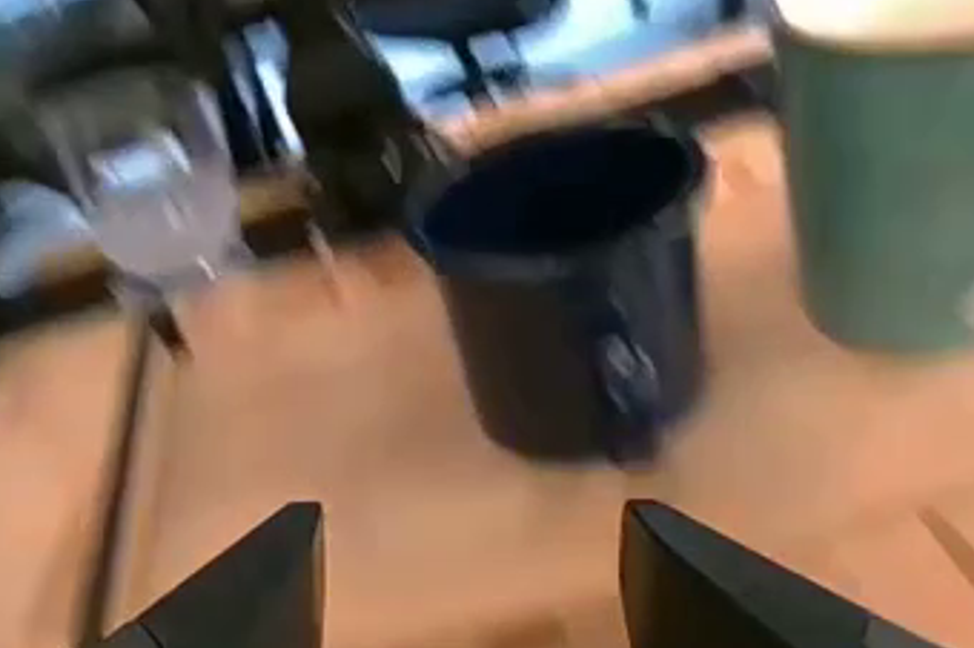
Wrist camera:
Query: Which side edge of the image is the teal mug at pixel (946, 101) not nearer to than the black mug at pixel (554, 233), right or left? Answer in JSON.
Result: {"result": "left"}
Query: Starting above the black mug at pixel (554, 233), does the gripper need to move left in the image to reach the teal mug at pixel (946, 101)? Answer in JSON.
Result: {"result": "no"}
